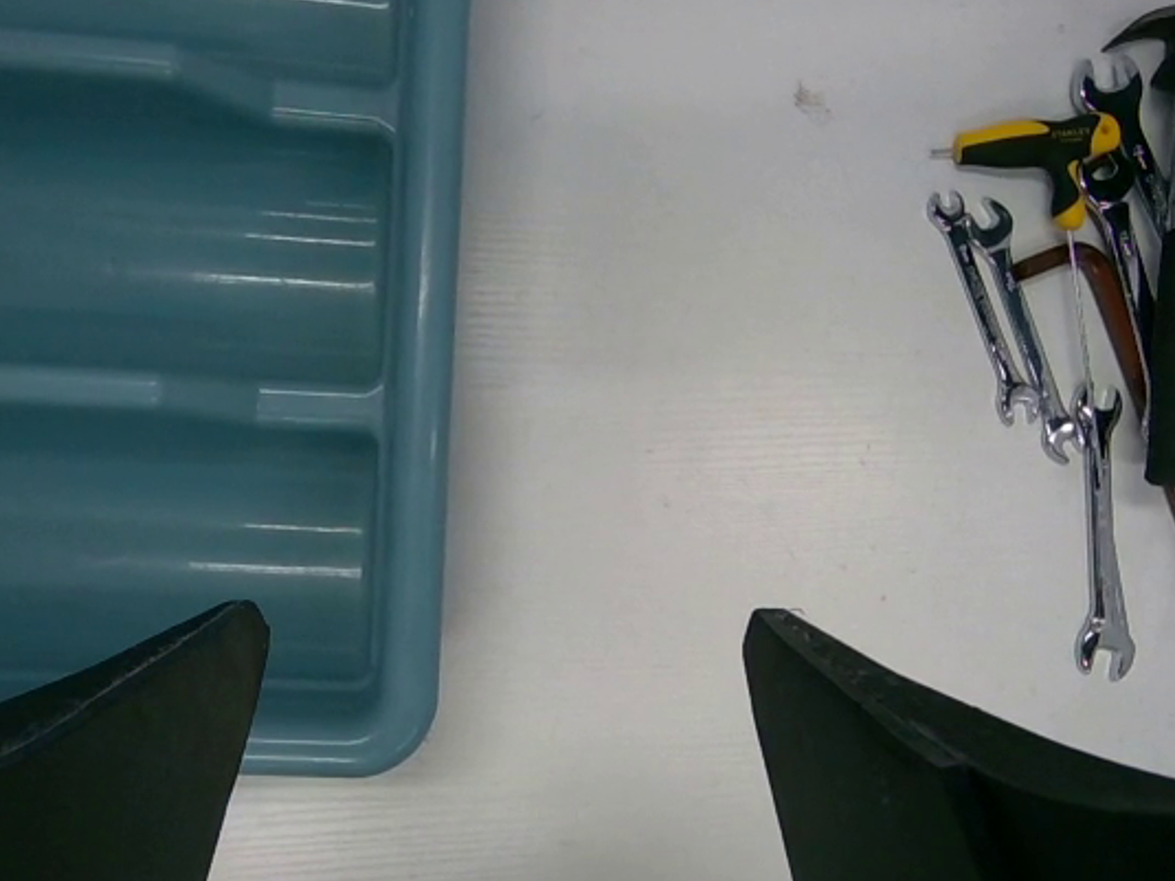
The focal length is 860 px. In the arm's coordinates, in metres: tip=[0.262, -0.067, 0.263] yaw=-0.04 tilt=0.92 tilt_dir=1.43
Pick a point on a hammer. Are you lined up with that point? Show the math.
Hammer: at (1171, 444)
Where the gripper would land if it went straight down: (454, 578)
Error right in the picture ≈ 0.350 m
Error up in the picture ≈ 0.067 m
Picture right, in the arm's axes = (cos(yaw), sin(yaw)) = (cos(-0.04), sin(-0.04)) = (0.999, -0.040)
Picture up, in the arm's axes = (-sin(yaw), cos(yaw)) = (0.040, 0.999)
Move = error right · picture right + error up · picture up = 0.350 · (0.999, -0.040) + 0.067 · (0.040, 0.999) = (0.352, 0.053) m
New position = tip + move = (0.262, -0.067) + (0.352, 0.053) = (0.614, -0.014) m
Distance to move = √(0.352² + 0.053²) = 0.356 m
Lined up (within 0.02 m)? 0.356 ≥ 0.02, so no
